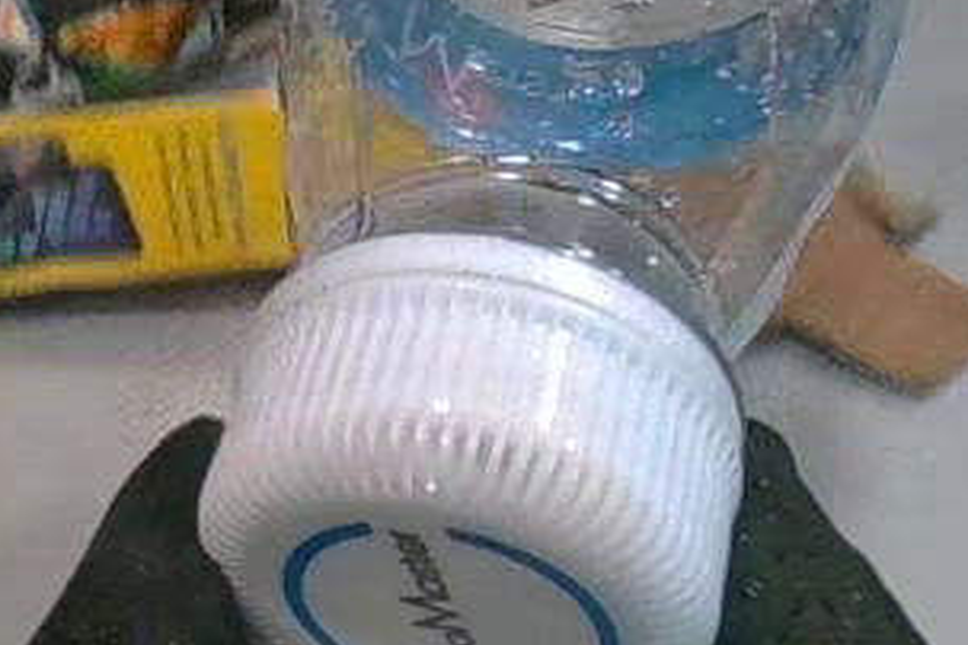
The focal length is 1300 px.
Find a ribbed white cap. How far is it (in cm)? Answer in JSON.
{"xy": [474, 483], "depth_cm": 6.3}
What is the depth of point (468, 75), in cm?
9.9
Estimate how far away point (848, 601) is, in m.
0.068
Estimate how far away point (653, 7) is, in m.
0.098
